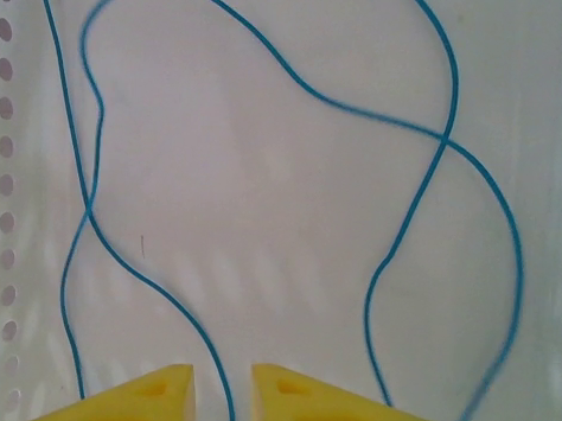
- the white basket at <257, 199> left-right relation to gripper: Right.
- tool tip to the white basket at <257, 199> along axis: 8.7 centimeters.
